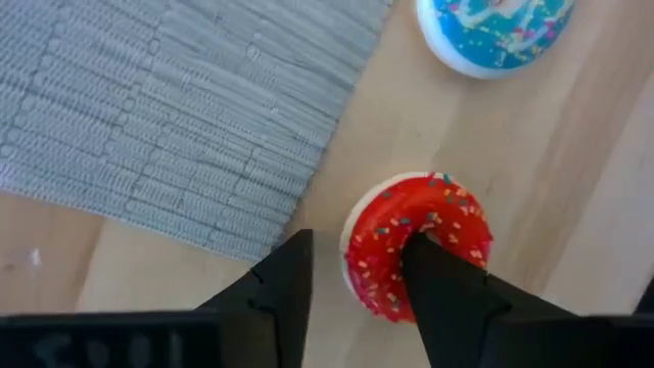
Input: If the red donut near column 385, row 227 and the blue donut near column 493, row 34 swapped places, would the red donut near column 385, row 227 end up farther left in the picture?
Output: no
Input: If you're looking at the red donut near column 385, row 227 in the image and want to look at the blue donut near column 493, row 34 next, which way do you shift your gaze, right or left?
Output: right
